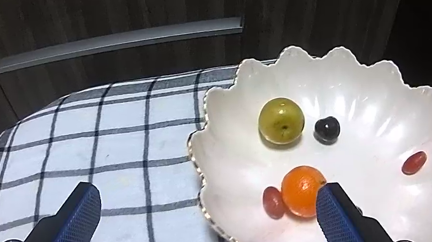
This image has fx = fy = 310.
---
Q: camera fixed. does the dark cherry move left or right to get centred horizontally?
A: left
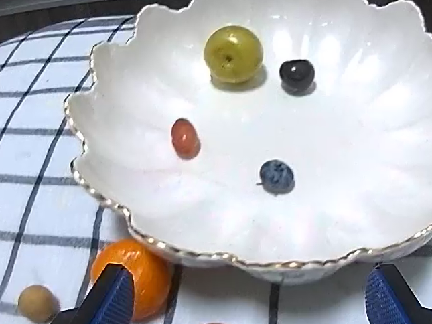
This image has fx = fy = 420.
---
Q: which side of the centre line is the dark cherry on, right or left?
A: right
